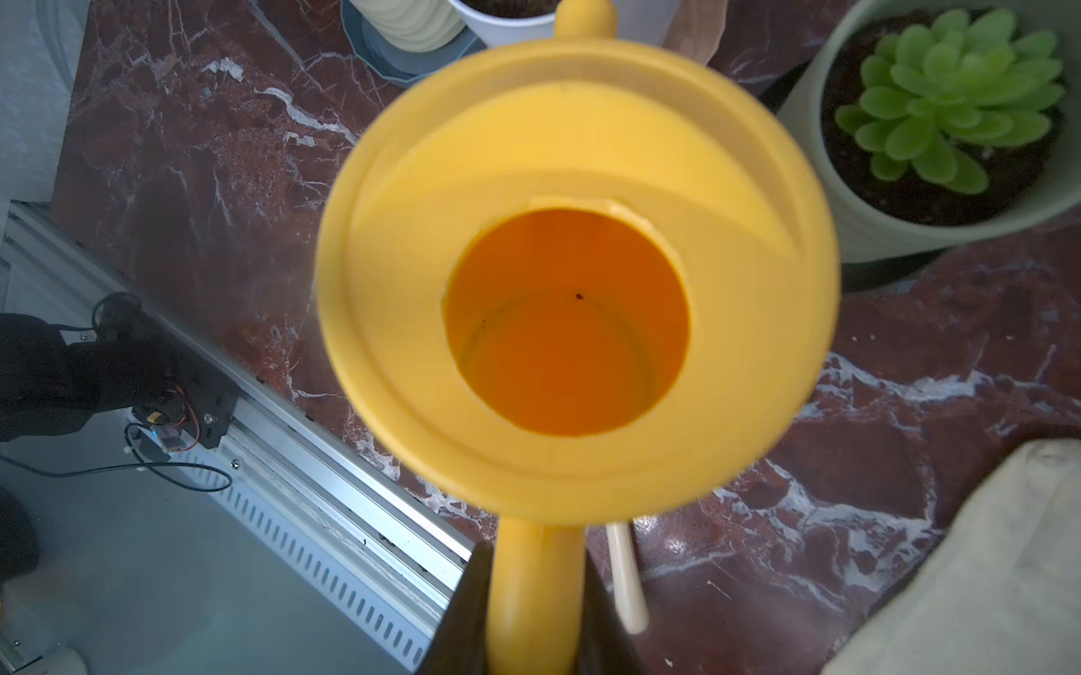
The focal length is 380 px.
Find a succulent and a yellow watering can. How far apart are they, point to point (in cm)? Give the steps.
Succulent: pixel (955, 85), depth: about 14.2 cm
Yellow watering can: pixel (591, 139), depth: about 7.0 cm
Difference across the image: about 15.8 cm
Depth difference = 14.2 - 7.0 = 7.2 cm
Distance = sqrt(difference across the image^2 + depth difference^2) = sqrt(15.8^2 + 7.2^2) = 17.4 cm
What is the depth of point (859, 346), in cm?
23.3
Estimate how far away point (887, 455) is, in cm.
23.2
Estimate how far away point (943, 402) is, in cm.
22.3
